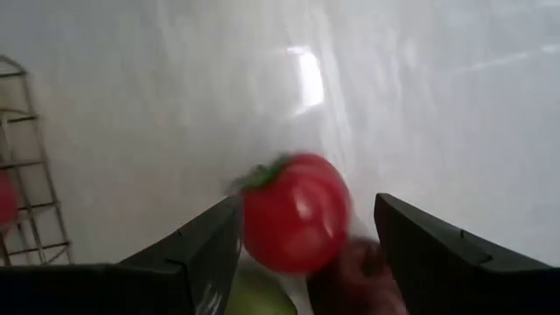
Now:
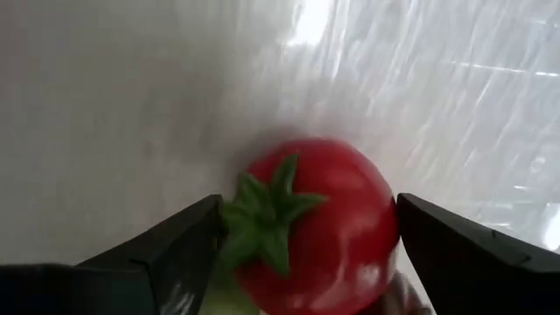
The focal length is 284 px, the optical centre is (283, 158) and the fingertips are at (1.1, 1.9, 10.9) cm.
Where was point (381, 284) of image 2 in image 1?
[339, 242]
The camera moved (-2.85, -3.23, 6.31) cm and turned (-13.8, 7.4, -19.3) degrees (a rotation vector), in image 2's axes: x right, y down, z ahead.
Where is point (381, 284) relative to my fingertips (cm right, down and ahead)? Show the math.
In image 1: (339, 242)
Lens distortion: small
Without the rotation = (339, 242) rotated by (13.8, -7.4, 19.3) degrees = (283, 179)
Shift in y = 179 - 284 = -105 px
Pixels from centre = 179 - 158 = 21 px
Depth = (focal length * move down - pixels from centre * move ahead) / shift = (284 * (-3.23) - 21 * 6.31) / (-105) = (-917.32 - 132.51) / (-105) = -1049.83 / (-105) = 10.0 cm
Right of the camera = (x - centre x) * depth / focal length = (381 - 283) * 10.0 / 284 = 3.5 cm
Down from the camera = (y - centre y) * depth / focal length = (284 - 158) * 10.0 / 284 = 4.4 cm
Offset = (right, down, depth) - fingertips = (3.5, 4.4, 10.0) - (1.1, 1.9, 10.9) = (2.4, 2.5, -0.9) cm
Between the fingers? no
